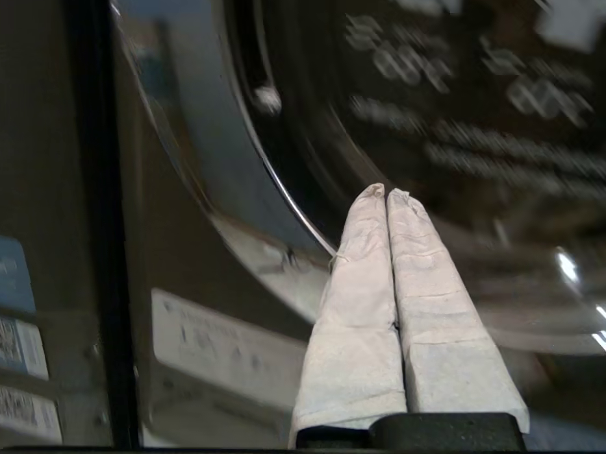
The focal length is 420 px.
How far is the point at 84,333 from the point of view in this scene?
52.6 cm

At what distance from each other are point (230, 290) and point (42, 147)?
0.684 feet

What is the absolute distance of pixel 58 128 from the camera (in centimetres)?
38.9

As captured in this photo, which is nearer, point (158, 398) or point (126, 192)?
point (126, 192)

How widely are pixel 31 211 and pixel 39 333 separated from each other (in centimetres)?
17.0

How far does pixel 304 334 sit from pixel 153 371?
0.640 feet

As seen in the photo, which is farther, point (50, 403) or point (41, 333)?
point (50, 403)

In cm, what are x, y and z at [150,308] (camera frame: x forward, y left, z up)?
(43.6, 14.8, -8.0)

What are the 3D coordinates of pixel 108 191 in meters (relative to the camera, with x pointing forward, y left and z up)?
(0.405, 0.174, 0.032)

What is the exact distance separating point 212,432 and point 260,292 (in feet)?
0.741

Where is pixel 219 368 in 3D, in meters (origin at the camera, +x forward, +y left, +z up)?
(0.442, 0.083, -0.143)

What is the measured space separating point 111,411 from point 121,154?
40.5 centimetres

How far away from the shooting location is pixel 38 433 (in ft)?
2.063

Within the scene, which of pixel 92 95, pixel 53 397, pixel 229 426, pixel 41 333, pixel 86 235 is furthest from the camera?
pixel 53 397

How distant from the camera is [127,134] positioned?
1.196ft

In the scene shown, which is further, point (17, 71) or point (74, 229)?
point (74, 229)

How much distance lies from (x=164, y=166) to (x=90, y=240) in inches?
5.65

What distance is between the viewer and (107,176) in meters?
0.398

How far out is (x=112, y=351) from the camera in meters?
0.549

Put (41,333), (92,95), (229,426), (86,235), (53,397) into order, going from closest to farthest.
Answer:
(92,95) < (86,235) < (229,426) < (41,333) < (53,397)

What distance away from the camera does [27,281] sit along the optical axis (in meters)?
0.490

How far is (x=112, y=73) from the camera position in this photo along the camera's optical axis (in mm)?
349

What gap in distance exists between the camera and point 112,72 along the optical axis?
34.9 centimetres
